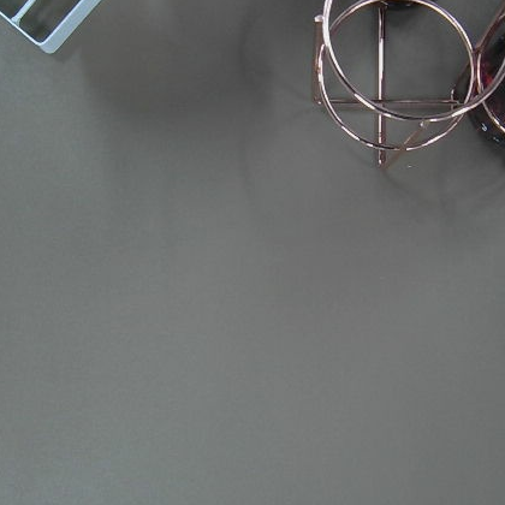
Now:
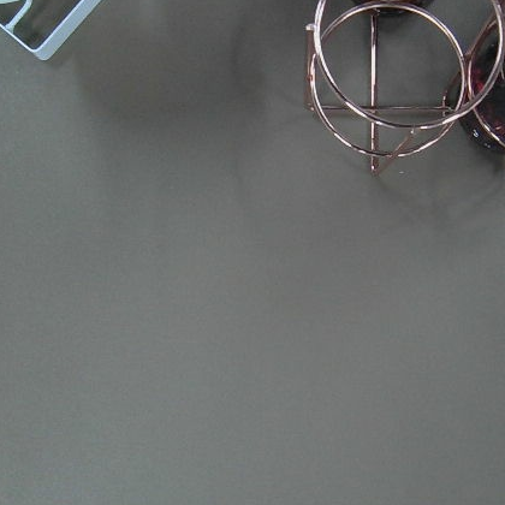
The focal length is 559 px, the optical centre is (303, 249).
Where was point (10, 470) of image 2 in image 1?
[16, 464]
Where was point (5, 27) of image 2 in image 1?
[11, 19]
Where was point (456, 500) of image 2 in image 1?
[462, 496]
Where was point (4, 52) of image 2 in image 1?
[10, 45]
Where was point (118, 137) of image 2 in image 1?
[124, 131]
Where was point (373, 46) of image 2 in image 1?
[381, 39]
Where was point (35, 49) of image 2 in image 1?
[41, 43]
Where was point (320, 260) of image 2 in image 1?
[327, 254]
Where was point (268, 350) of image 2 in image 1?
[274, 345]
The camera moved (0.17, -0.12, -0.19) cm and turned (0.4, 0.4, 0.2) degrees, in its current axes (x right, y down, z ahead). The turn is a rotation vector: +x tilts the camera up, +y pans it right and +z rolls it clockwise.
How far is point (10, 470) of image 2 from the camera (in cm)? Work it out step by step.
Same point in image 1: (16, 464)
Lens distortion: small
Without the rotation = (16, 464) rotated by (-0.4, -0.4, -0.2) degrees = (11, 470)
Disparity in x = 11 - 10 = 1 px, too small to triangulate
Depth: about 35.1 cm
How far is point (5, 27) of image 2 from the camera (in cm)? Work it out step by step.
Same point in image 1: (11, 19)
Lens distortion: small
Without the rotation = (11, 19) rotated by (-0.4, -0.4, -0.2) degrees = (6, 24)
Disparity in y = 24 - 27 = -3 px, too small to triangulate
Depth: about 35.9 cm
